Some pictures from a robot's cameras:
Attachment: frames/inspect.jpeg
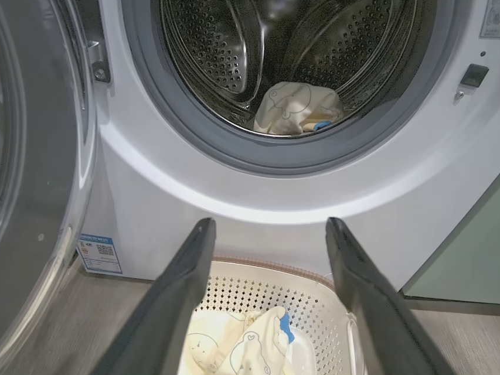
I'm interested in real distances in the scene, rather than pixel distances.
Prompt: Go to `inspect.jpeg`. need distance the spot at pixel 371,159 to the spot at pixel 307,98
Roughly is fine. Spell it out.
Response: thirteen centimetres

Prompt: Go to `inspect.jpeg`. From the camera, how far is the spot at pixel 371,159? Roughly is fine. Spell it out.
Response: thirty-six centimetres

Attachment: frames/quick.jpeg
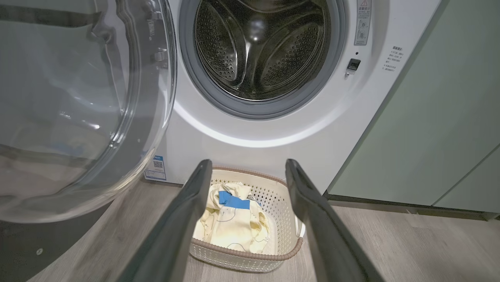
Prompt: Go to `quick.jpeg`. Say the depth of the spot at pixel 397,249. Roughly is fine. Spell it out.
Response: fifty-nine centimetres

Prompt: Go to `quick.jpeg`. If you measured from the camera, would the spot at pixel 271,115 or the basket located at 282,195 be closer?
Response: the spot at pixel 271,115

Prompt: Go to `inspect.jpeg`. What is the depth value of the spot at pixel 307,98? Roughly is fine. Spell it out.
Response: forty-one centimetres

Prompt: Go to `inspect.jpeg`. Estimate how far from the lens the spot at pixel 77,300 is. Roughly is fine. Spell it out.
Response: fifty-five centimetres

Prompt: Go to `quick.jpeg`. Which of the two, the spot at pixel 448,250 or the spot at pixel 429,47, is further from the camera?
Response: the spot at pixel 448,250

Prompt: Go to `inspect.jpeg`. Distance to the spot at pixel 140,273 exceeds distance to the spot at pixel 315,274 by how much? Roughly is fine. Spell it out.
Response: nine centimetres

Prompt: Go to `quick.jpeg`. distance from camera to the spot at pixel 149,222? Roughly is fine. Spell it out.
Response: fifty-five centimetres

